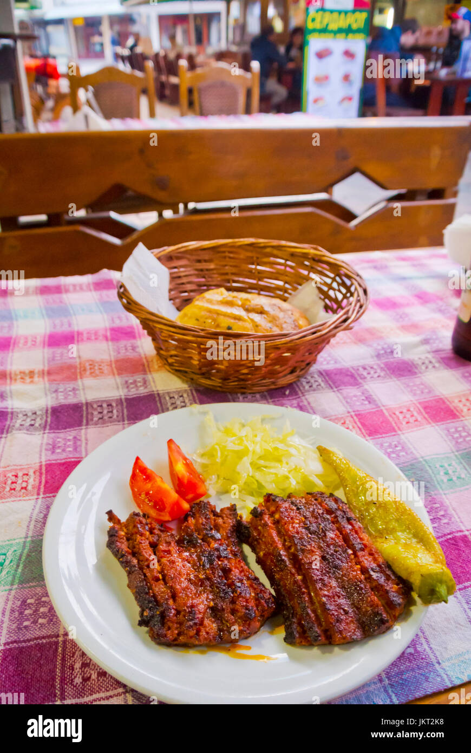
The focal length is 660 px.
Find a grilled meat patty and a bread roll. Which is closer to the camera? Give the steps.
Grilled meat patty: at (324, 569), depth ≈ 41.2 cm
Bread roll: at (241, 313), depth ≈ 59.1 cm
Depths: 41.2 < 59.1
Closer to the camera: grilled meat patty
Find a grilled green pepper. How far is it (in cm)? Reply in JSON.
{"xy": [396, 531], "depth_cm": 43.9}
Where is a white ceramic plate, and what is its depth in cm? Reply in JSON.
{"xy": [115, 604], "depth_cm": 40.5}
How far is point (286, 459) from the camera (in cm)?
50.3
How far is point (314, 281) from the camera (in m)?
0.67
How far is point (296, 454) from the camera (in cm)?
50.4
